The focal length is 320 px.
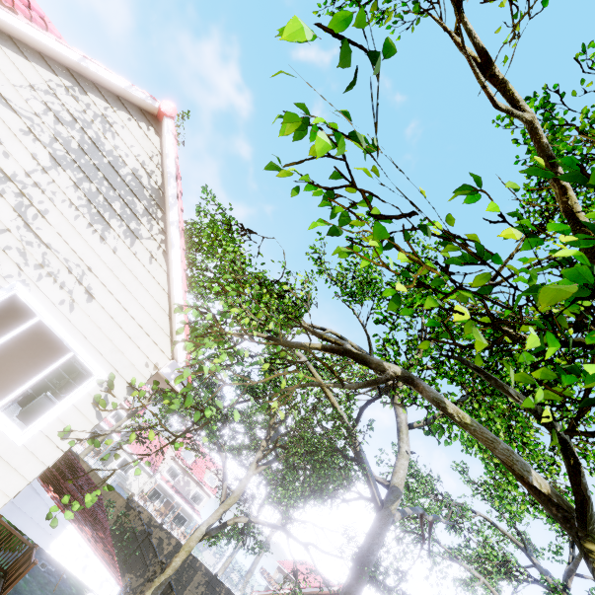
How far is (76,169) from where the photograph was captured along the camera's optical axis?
5470mm

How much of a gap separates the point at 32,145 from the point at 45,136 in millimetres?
285

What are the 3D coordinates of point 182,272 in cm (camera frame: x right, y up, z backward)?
(-222, 48, -598)

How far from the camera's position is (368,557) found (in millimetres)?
12607

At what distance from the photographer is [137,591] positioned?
45.2 feet

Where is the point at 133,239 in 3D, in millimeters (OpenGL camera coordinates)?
(-3089, 1100, -5838)

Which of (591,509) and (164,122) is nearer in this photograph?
(591,509)

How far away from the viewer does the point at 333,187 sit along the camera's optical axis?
279 cm

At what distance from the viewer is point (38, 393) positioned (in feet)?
35.0

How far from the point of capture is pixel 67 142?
17.9ft

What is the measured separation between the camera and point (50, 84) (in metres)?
5.44

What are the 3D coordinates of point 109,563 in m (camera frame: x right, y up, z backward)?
(-4.01, -5.65, -6.71)

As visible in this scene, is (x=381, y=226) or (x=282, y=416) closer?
(x=381, y=226)

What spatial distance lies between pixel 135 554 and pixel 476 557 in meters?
32.6

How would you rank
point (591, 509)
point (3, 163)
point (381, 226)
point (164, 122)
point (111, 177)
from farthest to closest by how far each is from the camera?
point (164, 122) → point (111, 177) → point (3, 163) → point (591, 509) → point (381, 226)

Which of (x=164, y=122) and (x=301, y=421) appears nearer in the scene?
(x=164, y=122)

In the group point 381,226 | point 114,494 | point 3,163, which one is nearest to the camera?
point 381,226

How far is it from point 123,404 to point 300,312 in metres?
34.1

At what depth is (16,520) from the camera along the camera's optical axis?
18.9ft

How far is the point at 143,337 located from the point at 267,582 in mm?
63813

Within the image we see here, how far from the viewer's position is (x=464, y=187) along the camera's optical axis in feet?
7.74

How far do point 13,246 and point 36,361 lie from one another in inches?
138

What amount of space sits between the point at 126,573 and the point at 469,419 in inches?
737
